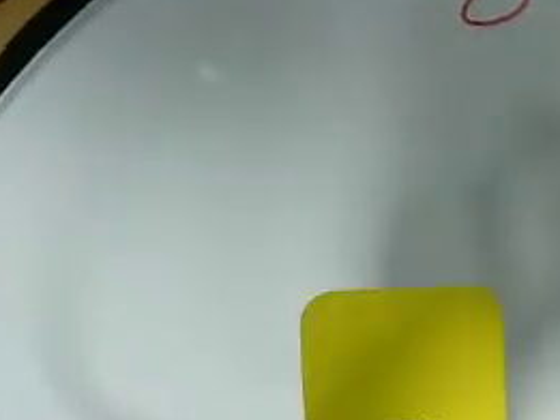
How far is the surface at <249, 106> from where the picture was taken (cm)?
20
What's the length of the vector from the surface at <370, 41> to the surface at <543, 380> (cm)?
16
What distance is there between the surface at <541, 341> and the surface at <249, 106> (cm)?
16
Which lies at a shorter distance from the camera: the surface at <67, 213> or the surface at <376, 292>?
surface at <376, 292>
